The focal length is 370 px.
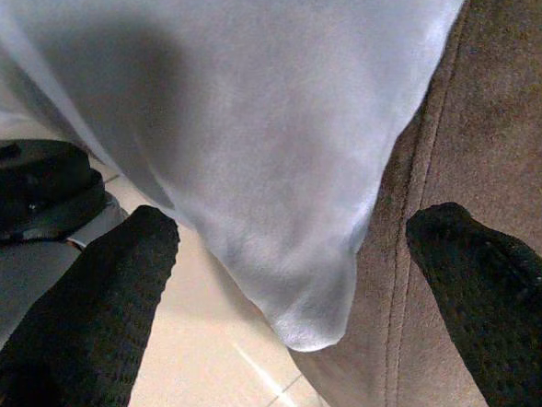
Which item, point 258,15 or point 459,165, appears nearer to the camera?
point 258,15

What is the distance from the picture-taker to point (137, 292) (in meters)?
0.07

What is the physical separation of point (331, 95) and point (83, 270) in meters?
0.06

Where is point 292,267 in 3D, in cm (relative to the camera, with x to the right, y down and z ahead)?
(0.5, 1.8, 10.4)

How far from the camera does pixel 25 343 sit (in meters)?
0.06

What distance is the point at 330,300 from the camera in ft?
0.36

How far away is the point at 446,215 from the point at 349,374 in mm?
227

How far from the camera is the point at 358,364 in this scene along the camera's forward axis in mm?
260

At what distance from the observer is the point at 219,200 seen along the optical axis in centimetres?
9.8

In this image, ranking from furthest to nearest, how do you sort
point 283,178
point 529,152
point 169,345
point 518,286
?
point 169,345 > point 529,152 > point 283,178 > point 518,286

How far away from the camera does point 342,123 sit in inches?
3.36

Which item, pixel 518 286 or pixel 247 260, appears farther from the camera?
pixel 247 260

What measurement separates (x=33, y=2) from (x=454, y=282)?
0.13m

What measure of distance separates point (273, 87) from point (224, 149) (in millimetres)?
19

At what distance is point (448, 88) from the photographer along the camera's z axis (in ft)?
0.48

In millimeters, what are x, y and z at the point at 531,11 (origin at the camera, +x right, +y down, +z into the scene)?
(88, -65, 130)

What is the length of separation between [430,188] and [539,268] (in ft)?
0.32

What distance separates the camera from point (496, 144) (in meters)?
0.14

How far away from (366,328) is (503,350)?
0.17m

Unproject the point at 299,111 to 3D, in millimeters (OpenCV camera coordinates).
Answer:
(6, -20, 82)

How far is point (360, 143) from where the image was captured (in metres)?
0.09

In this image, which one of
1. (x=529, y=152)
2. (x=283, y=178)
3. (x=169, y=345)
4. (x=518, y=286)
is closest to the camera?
(x=518, y=286)

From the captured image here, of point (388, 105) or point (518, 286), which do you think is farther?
point (388, 105)
